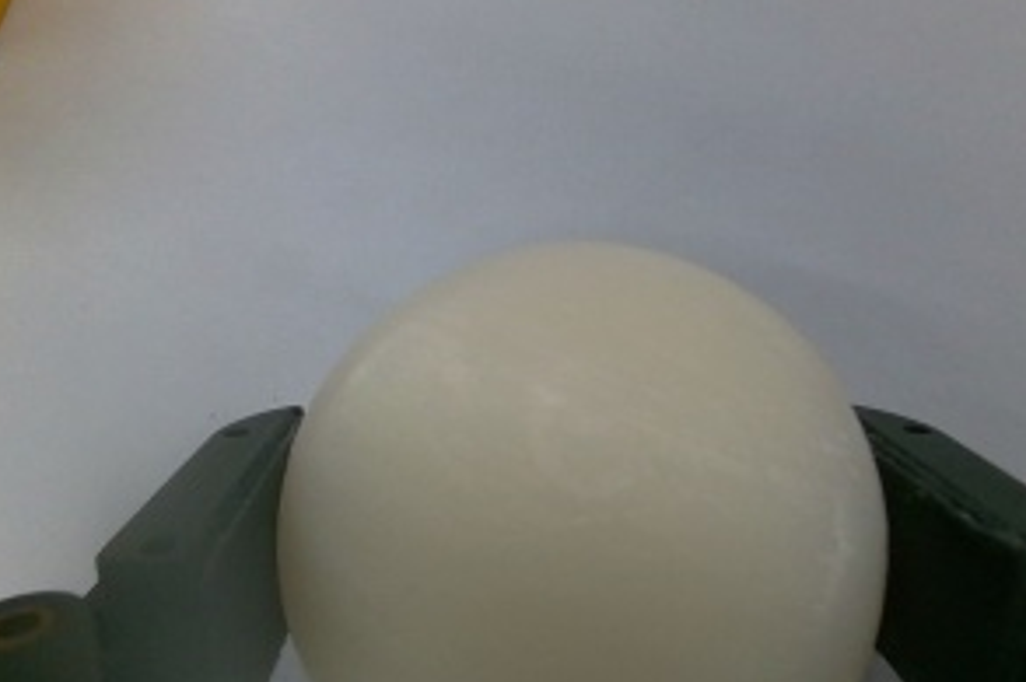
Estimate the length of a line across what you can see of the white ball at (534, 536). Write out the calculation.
Real size ~ 6.1 cm
Endpoints: (281, 536), (884, 536)
Apparent size = 884 - 281 = 603 px
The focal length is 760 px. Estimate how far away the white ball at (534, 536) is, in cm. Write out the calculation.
Depth = focal length * real size / apparent size = 760 * 6.1 / 603 = 7.7 cm
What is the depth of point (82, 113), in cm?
14.6
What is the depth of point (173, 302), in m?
0.13
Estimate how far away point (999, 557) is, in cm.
6.7
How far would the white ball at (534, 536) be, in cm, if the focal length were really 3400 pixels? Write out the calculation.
Depth = focal length * real size / apparent size = 3400 * 6.1 / 603 = 34.4 cm
